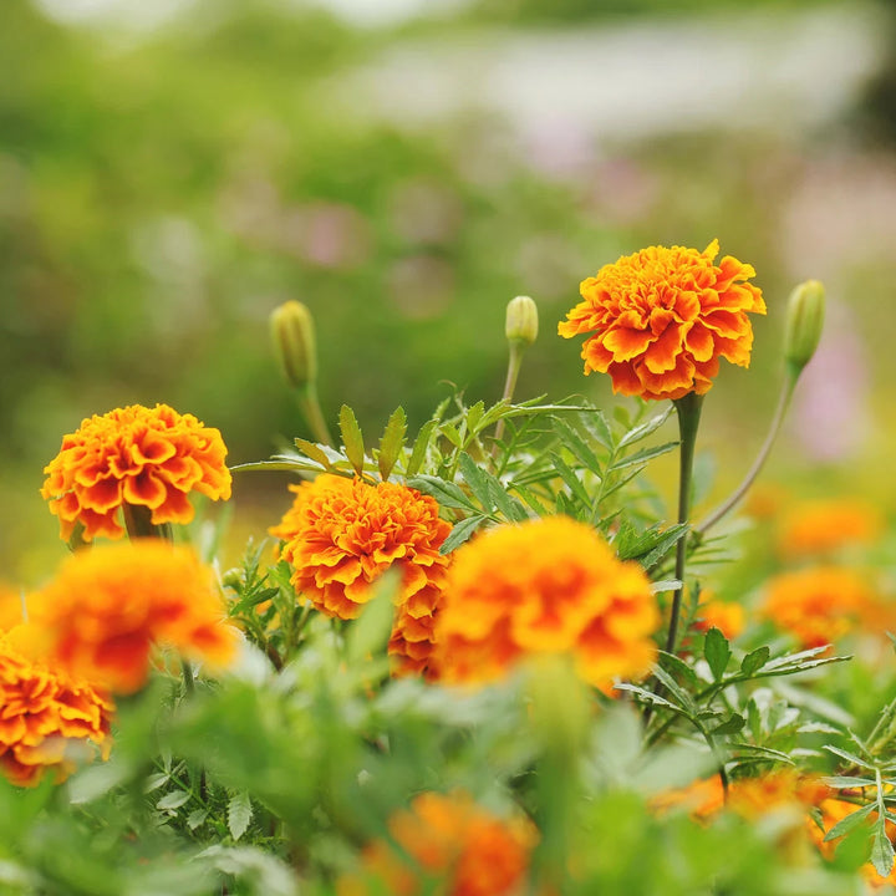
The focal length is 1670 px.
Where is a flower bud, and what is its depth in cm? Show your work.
Position in the image: (804, 324)
Opposite edges: (794, 372), (812, 280)
Apparent span = √((812 - 794)² + (372 - 280)²) = 94 px
Physical span ≈ 2.6 cm
Depth = focal length × physical span / apparent span = 1670 × 2.6 / 94 = 46.2 cm
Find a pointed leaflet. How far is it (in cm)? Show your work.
Position in the image: (392, 442)
Opposite edges: (382, 479), (401, 407)
Apparent span = √((401 - 382)² + (479 - 407)²) = 74 px
Physical span ≈ 1.8 cm
Depth = focal length × physical span / apparent span = 1670 × 1.8 / 74 = 40.6 cm
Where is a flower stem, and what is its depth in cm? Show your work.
Position in the image: (686, 474)
Opposite edges: (673, 651), (691, 392)
Apparent span = √((691 - 673)² + (651 - 392)²) = 260 px
Physical span ≈ 6.5 cm
Depth = focal length × physical span / apparent span = 1670 × 6.5 / 260 = 41.8 cm
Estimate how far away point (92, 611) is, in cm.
31.2
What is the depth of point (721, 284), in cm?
40.9
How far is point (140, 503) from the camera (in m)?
0.376
